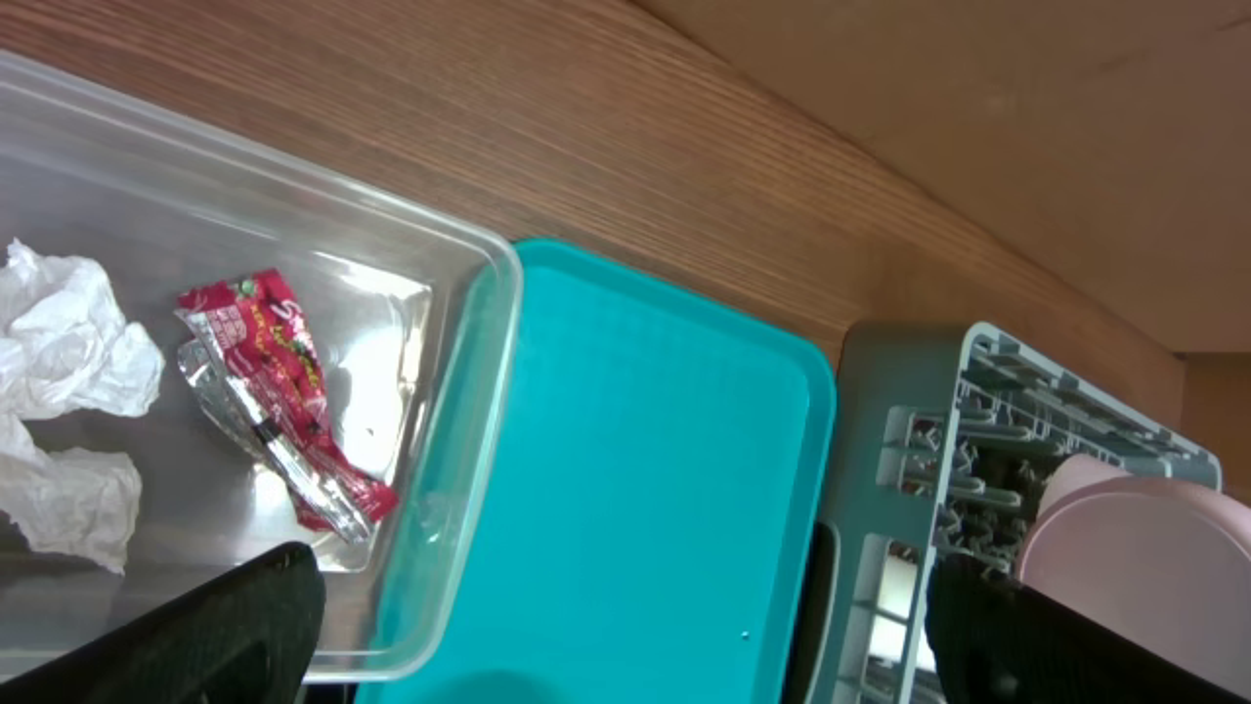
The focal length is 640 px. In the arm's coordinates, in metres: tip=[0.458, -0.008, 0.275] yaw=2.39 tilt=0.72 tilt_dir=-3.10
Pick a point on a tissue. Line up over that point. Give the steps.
Tissue: pixel (81, 360)
Going straight down, the gripper lands at: (347, 429)
Error right in the picture ≈ -0.108 m
Error up in the picture ≈ 0.035 m
Picture right, in the arm's axes = (cos(yaw), sin(yaw)) = (cos(2.39), sin(2.39)) = (-0.731, 0.683)
Picture up, in the arm's axes = (-sin(yaw), cos(yaw)) = (-0.683, -0.731)
Move = error right · picture right + error up · picture up = -0.108 · (-0.731, 0.683) + 0.035 · (-0.683, -0.731) = (0.055, -0.099) m
New position = tip + move = (0.458, -0.008) + (0.055, -0.099) = (0.513, -0.107) m
Length of the move = √(0.055² + (-0.099)²) = 0.113 m
Lined up to begin with (within 0.02 m)? 0.113 ≥ 0.02, so no
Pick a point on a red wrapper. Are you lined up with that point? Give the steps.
Red wrapper: pixel (245, 313)
Going straight down, the gripper lands at: (347, 429)
Error right in the picture ≈ -0.049 m
Error up in the picture ≈ 0.057 m
Picture right, in the arm's axes = (cos(yaw), sin(yaw)) = (cos(2.39), sin(2.39)) = (-0.731, 0.683)
Picture up, in the arm's axes = (-sin(yaw), cos(yaw)) = (-0.683, -0.731)
Move = error right · picture right + error up · picture up = -0.049 · (-0.731, 0.683) + 0.057 · (-0.683, -0.731) = (-0.003, -0.075) m
New position = tip + move = (0.458, -0.008) + (-0.003, -0.075) = (0.455, -0.083) m
Length of the move = √((-0.003)² + (-0.075)²) = 0.075 m
Lined up (within 0.02 m)? 0.075 ≥ 0.02, so no
